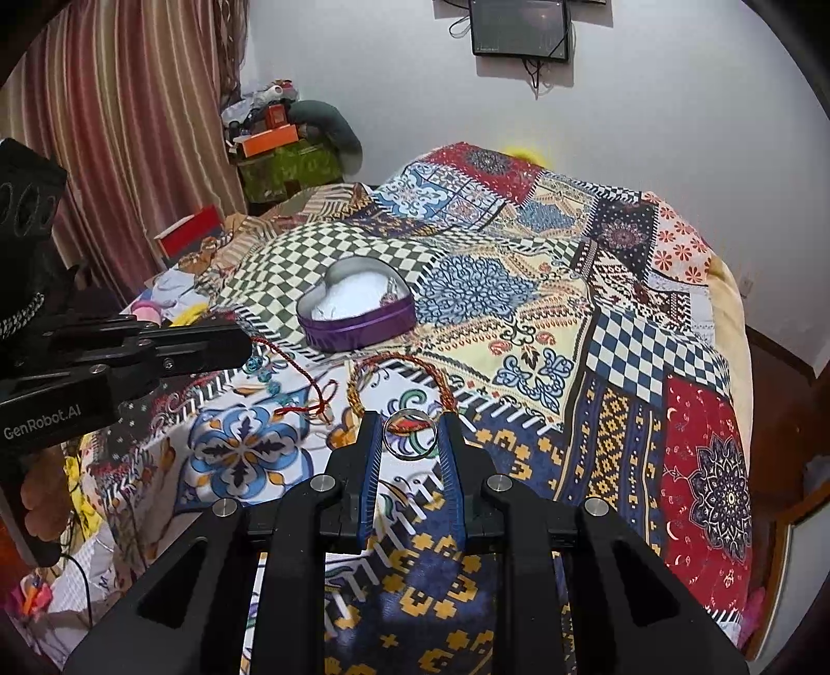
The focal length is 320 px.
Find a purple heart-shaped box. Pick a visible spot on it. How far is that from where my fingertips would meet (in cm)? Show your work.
Where the fingertips would meet: pixel (407, 431), depth ~ 12.9 cm
Purple heart-shaped box: pixel (387, 322), depth ~ 26.1 cm
Ahead = object depth - fingertip depth = 26.1 - 12.9 = 13.2 cm
Right of the fingertips ~ -1.5 cm
Down from the fingertips ~ -5.4 cm
Distance = sqrt(ahead**2 + right**2 + down**2) = sqrt(13.2**2 + (-1.5)**2 + (-5.4)**2) = 14.3 cm
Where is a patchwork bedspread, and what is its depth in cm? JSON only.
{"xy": [563, 301], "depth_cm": 24.8}
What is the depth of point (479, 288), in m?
0.299
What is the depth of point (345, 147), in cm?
150.9
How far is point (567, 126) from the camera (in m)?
0.967
